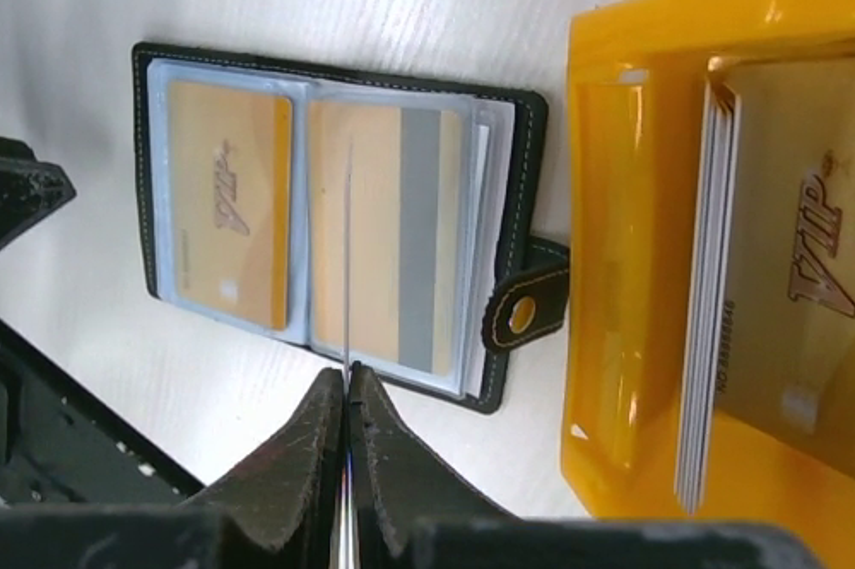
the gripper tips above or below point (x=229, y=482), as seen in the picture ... above
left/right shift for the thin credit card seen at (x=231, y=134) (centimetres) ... left: 4
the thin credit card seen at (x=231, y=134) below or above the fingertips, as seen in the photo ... above
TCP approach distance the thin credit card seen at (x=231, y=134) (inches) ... 4
